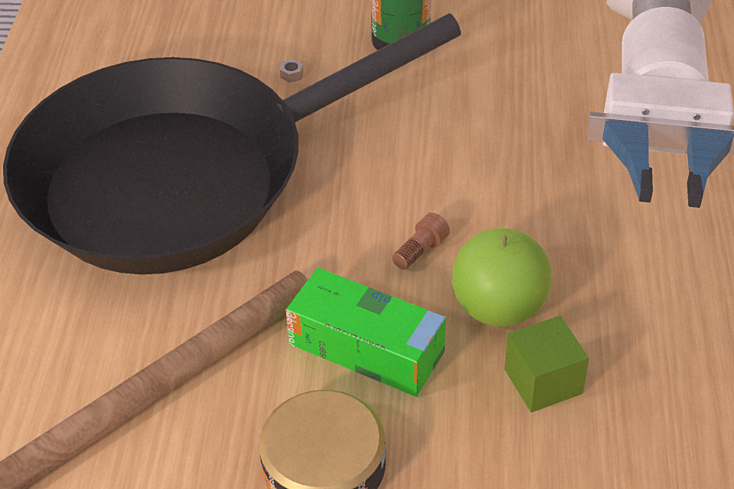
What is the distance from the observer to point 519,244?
0.914 m

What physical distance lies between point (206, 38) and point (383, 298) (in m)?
0.401

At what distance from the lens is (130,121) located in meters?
1.111

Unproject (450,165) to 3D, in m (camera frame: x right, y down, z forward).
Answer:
(0.071, -0.067, 1.070)

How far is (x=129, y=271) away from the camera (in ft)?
3.235

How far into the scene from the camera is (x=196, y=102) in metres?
1.113

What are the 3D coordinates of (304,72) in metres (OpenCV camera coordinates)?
(-0.057, -0.158, 1.158)

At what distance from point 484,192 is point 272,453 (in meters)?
0.322

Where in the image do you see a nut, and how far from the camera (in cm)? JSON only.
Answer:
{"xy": [291, 70], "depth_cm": 116.0}

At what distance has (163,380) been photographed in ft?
2.935

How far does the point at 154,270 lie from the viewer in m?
0.983

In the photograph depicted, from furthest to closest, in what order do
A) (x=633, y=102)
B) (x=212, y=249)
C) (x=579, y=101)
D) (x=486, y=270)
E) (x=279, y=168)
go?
(x=579, y=101) → (x=279, y=168) → (x=212, y=249) → (x=486, y=270) → (x=633, y=102)

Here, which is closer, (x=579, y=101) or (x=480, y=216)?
(x=480, y=216)

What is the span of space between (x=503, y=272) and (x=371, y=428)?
5.94 inches

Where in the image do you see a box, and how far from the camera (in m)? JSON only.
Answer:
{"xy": [366, 331], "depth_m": 0.895}

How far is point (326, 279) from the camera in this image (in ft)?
3.049

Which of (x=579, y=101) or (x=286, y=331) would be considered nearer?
(x=286, y=331)

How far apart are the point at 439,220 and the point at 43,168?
0.339m

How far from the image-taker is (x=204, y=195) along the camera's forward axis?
1.046m
